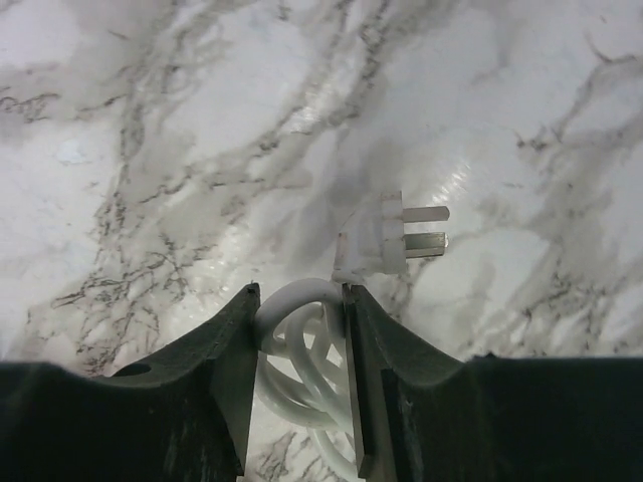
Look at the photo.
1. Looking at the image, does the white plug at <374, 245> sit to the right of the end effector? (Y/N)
Y
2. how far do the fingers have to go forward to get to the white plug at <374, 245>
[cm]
2.1
